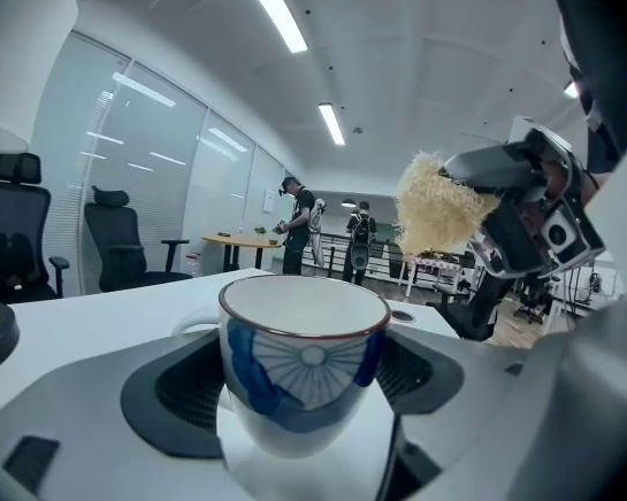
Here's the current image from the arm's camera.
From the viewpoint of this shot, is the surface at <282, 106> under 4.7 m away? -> yes
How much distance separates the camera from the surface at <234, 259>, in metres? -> 2.25
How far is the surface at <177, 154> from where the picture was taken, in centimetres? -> 140
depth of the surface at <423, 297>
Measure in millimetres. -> 3270
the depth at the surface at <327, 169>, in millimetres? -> 4492
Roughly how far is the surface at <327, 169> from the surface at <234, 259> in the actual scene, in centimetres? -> 358
